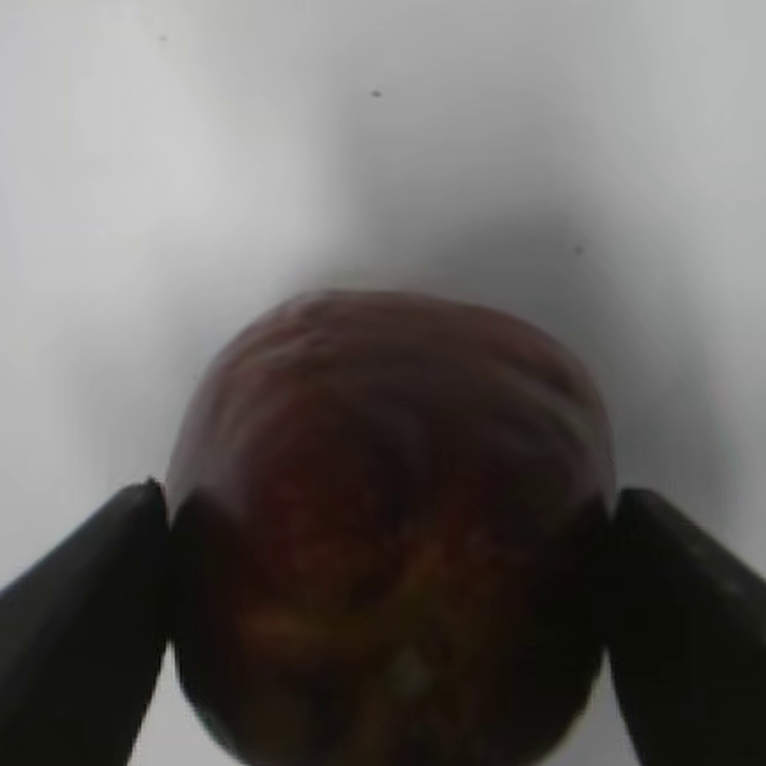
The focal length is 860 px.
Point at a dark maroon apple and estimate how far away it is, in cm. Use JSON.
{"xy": [376, 597], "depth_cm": 9.5}
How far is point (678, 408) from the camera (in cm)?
18.4
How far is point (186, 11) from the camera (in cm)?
16.5
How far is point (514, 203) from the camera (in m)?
0.174
